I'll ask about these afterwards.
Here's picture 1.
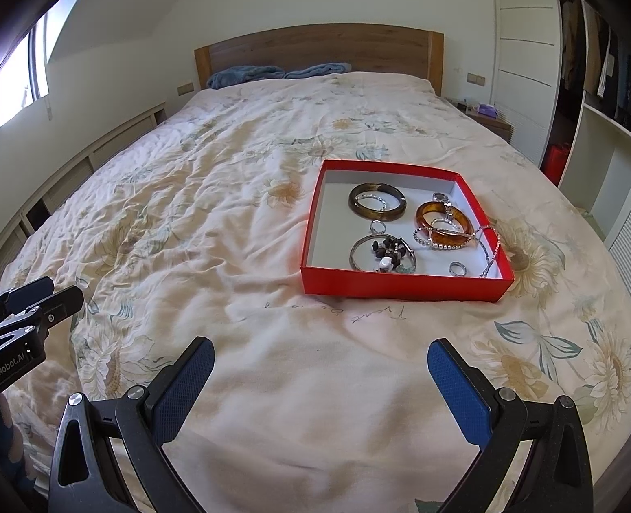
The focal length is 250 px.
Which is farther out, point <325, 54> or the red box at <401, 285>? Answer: point <325, 54>
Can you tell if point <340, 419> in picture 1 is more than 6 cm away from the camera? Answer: yes
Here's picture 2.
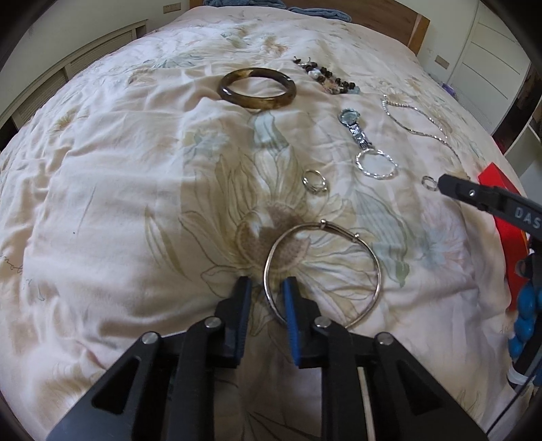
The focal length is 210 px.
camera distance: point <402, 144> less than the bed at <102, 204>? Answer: no
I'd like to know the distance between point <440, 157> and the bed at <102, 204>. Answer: roughly 33.2 cm
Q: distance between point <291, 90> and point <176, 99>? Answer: roughly 10.9 cm
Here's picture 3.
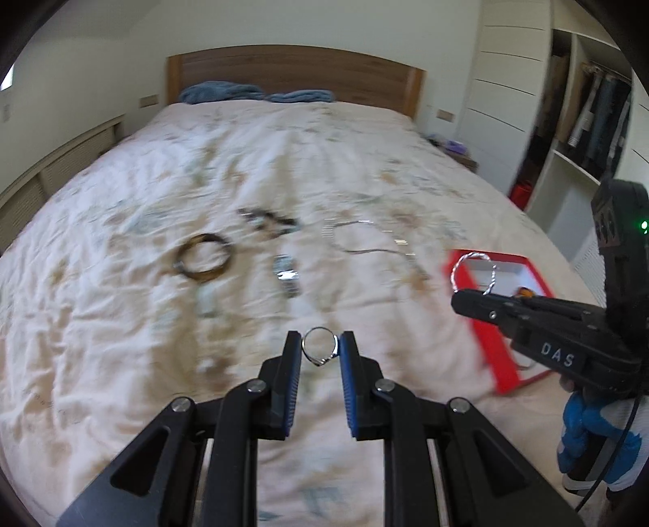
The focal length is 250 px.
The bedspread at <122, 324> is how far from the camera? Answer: roughly 19.4 cm
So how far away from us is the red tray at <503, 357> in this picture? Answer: roughly 20.8 cm
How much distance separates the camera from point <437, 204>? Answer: roughly 49.8 cm
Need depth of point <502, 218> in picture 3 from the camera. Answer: roughly 50.2 cm
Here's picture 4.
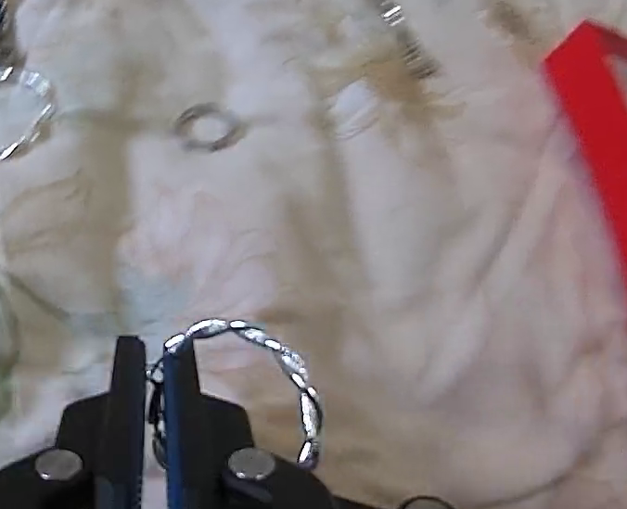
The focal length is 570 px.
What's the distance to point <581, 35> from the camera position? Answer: roughly 25.5 cm
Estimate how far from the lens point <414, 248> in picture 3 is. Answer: roughly 36.9 cm
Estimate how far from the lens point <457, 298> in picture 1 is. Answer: roughly 20.5 cm
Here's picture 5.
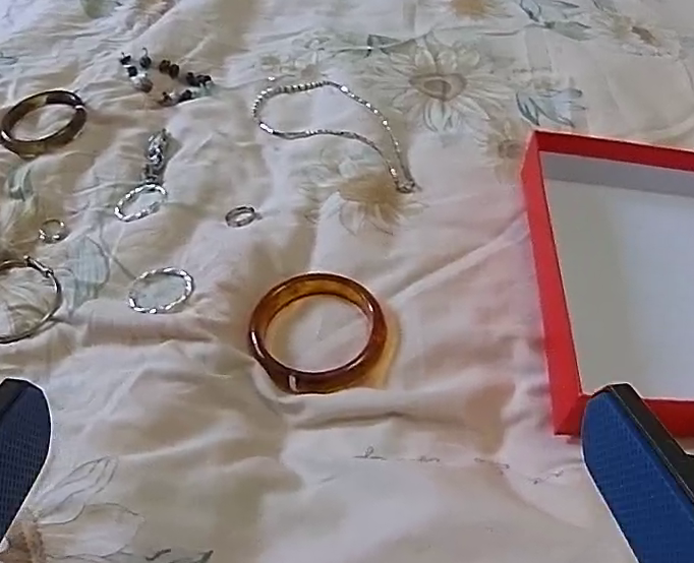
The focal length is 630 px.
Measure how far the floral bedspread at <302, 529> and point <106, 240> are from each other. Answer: roughly 23.2 cm
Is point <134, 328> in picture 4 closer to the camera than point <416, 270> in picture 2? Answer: no
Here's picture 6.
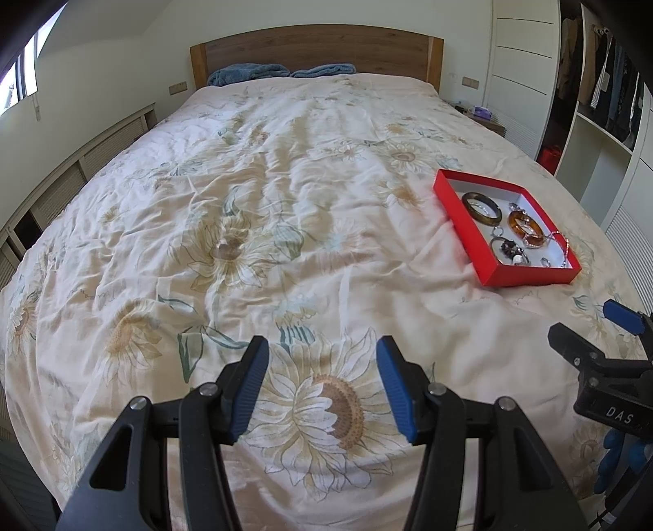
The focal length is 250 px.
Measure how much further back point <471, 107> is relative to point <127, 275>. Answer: roughly 123.4 cm
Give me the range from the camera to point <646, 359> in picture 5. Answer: roughly 32.9 cm
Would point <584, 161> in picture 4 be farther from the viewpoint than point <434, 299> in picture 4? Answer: yes
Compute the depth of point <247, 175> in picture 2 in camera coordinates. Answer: roughly 12.3 cm
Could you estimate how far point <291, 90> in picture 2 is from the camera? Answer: roughly 17.1 cm
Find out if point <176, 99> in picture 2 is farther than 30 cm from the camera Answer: no
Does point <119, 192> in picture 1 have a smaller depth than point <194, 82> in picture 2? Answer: no
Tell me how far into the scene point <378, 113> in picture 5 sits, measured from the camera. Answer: roughly 47.3 cm
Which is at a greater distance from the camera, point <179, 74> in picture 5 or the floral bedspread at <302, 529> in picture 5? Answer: point <179, 74> in picture 5
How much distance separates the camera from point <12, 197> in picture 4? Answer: roughly 15.0 cm
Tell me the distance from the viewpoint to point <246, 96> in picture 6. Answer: roughly 101.7 cm
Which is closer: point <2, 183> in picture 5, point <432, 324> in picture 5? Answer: point <432, 324> in picture 5
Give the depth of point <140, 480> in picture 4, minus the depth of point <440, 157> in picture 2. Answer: -10.3 cm
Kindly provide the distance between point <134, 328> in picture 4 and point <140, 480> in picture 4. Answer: roughly 7.9 cm
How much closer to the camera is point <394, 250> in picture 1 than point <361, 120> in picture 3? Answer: 89.3 cm
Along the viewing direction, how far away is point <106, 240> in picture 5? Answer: roughly 38.9 cm
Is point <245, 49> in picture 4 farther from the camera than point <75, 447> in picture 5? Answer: no
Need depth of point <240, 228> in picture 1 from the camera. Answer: roughly 31.2 cm
